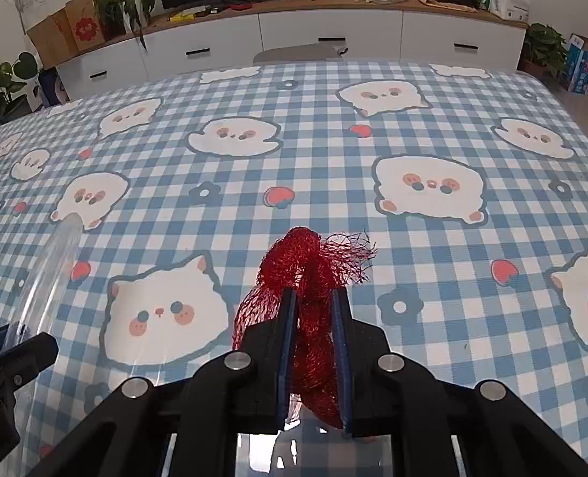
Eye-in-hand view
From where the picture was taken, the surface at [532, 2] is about 39 inches away.
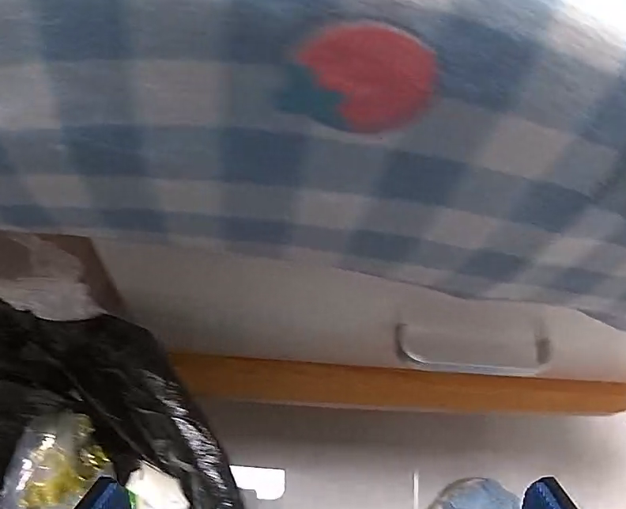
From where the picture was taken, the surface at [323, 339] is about 11 inches away.
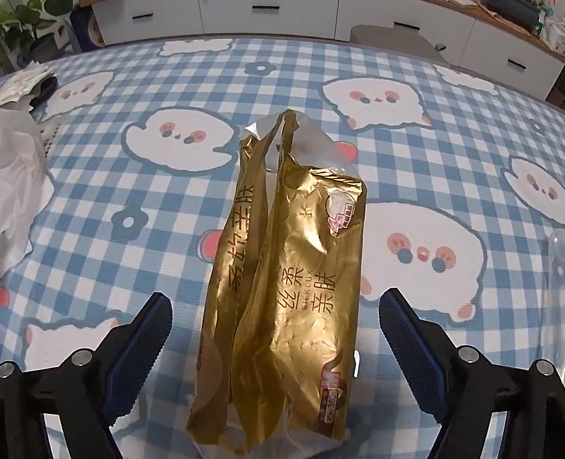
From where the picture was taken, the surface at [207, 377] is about 3 inches away.
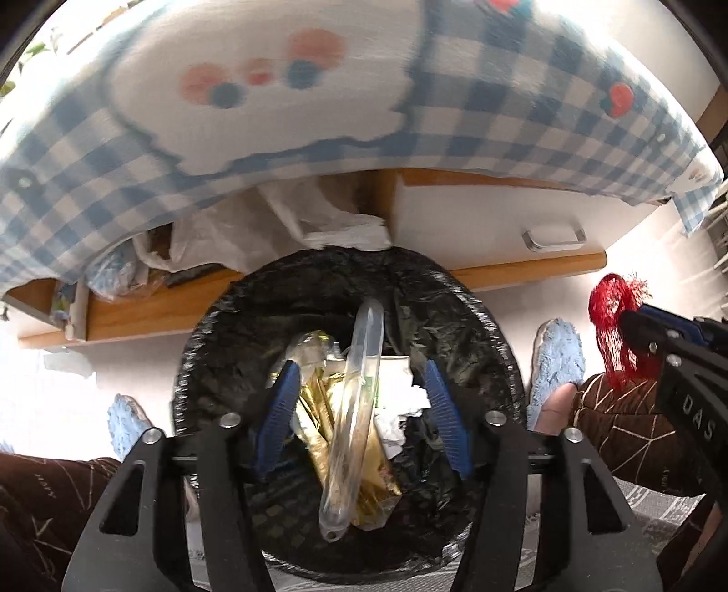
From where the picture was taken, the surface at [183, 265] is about 11 inches away.
